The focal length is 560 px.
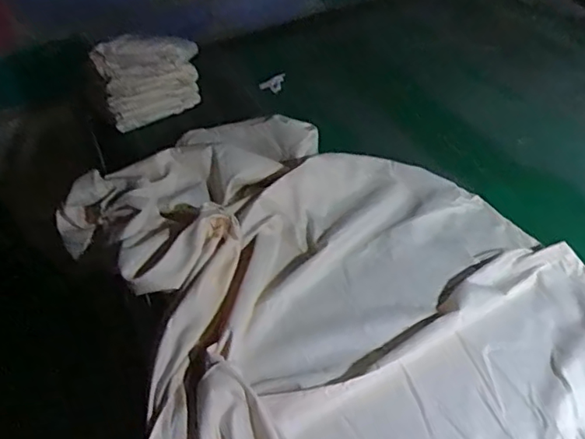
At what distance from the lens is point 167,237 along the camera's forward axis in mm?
888

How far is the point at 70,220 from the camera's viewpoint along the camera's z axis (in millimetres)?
936

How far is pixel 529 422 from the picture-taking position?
2.228 ft

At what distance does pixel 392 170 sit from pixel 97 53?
617 mm

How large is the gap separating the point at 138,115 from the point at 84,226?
0.371 meters

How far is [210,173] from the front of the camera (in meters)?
0.999

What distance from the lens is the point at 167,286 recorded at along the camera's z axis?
0.814 meters

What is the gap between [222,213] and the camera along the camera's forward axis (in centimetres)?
89.1

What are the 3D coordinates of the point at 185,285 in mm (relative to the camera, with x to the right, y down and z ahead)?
(-156, 96, 820)

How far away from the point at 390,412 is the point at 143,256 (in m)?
0.413

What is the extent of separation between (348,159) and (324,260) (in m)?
0.230

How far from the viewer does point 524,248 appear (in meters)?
0.877

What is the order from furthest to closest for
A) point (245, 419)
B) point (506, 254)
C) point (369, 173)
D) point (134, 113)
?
point (134, 113) → point (369, 173) → point (506, 254) → point (245, 419)

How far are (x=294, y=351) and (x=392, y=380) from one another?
0.141 m

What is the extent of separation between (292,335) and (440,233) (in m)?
0.306

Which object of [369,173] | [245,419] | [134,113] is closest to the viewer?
[245,419]

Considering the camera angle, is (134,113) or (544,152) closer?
(544,152)

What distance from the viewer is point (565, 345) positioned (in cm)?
72.8

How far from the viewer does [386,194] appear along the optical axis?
38.99 inches

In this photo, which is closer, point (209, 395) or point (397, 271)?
point (209, 395)

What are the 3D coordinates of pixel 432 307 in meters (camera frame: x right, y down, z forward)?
(0.202, 0.128, 0.812)

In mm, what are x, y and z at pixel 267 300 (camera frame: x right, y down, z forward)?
(-37, 123, 847)

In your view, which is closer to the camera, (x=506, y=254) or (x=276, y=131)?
(x=506, y=254)
